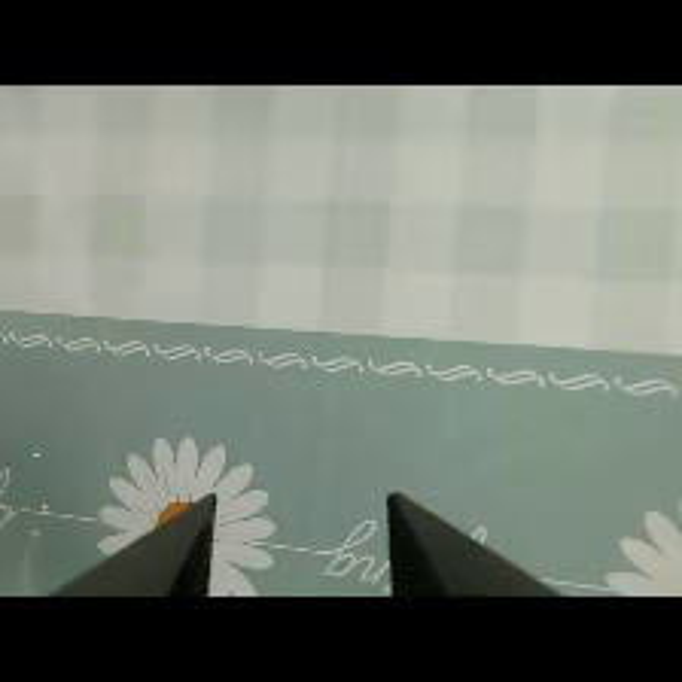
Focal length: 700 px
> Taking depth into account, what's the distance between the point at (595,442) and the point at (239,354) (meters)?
0.218 metres
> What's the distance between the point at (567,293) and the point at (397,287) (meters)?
0.097 metres
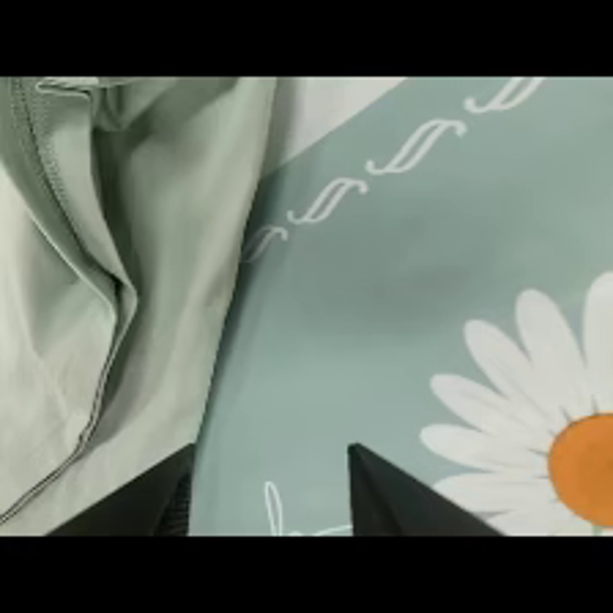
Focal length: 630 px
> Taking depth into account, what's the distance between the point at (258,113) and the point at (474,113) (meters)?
0.074 metres
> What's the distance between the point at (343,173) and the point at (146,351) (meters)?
0.129 metres
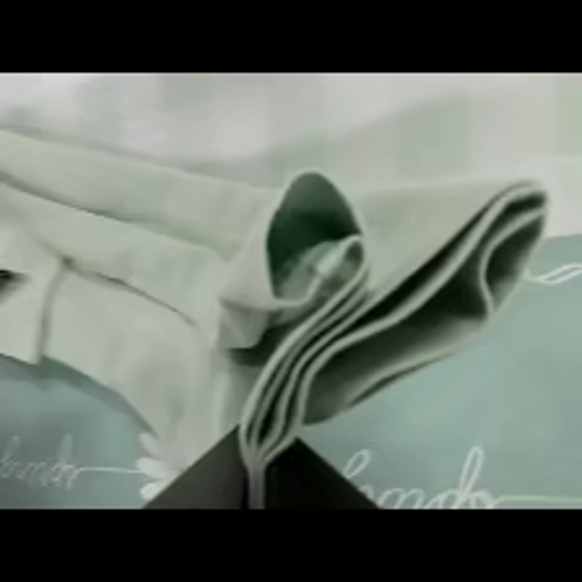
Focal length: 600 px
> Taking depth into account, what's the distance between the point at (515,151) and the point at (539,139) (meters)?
0.011 metres
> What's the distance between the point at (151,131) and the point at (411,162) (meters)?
0.178 metres
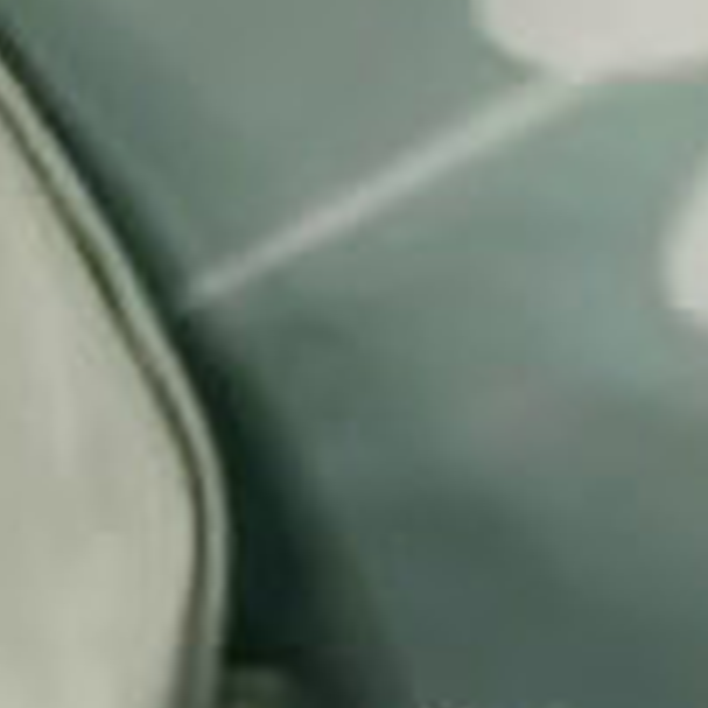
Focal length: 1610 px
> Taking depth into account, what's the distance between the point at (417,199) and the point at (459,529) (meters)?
0.035 metres
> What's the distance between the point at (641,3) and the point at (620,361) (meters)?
0.032 metres
